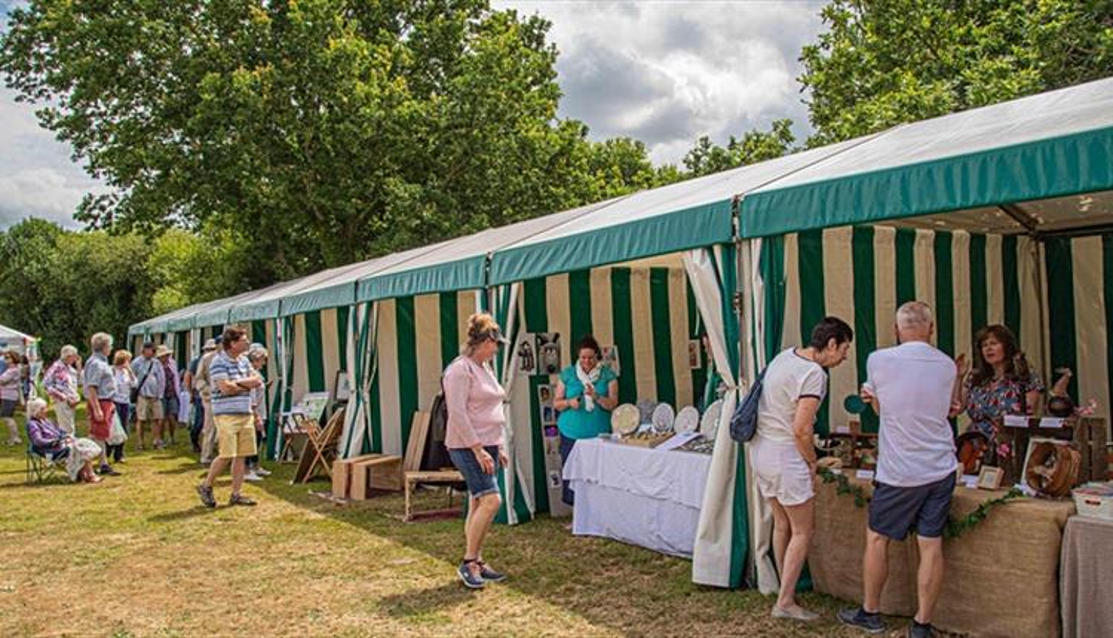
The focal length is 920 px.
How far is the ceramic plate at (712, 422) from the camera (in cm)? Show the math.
Edge pixels: (719, 399), (709, 439)
True size ~ 23.9 cm
Apparent size = sqrt((719 - 709)**2 + (439 - 399)**2) = 41 px
Distance from the camera = focal length * true size / apparent size = 920 * 23.9 / 41 = 536.3 cm
